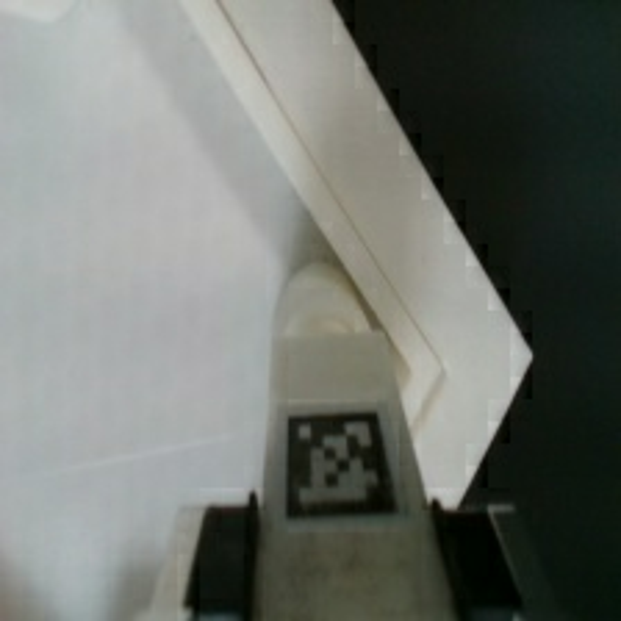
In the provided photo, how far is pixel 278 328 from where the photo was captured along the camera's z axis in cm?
14.1

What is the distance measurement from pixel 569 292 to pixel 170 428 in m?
0.15

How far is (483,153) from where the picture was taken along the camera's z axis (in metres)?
0.16

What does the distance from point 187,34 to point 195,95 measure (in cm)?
1.1

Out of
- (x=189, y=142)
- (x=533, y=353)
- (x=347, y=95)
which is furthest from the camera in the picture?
(x=533, y=353)

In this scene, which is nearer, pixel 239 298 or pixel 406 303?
pixel 406 303

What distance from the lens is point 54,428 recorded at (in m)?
0.15

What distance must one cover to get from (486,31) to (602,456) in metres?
0.11

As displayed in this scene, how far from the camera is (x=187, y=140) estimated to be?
0.472ft

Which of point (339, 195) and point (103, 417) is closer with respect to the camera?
point (339, 195)

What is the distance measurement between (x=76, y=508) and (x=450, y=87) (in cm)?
15.7

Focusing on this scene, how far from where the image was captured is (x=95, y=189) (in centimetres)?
14.4

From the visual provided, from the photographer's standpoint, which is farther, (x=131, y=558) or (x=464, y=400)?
(x=131, y=558)

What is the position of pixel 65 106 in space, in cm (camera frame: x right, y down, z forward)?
(-7.9, -3.5, 13.9)

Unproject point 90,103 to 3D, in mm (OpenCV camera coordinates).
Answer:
(-72, -36, 140)

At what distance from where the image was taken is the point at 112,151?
0.14m

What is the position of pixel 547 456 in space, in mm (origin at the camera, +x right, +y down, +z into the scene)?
(92, 34, 174)

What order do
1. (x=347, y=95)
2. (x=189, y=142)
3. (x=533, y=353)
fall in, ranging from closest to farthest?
(x=347, y=95) < (x=189, y=142) < (x=533, y=353)

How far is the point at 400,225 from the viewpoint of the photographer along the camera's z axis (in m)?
0.13

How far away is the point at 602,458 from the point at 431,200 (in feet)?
0.35

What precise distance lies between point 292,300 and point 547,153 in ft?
0.32

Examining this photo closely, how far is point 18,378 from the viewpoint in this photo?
15.0 cm

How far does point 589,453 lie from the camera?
17.6 cm
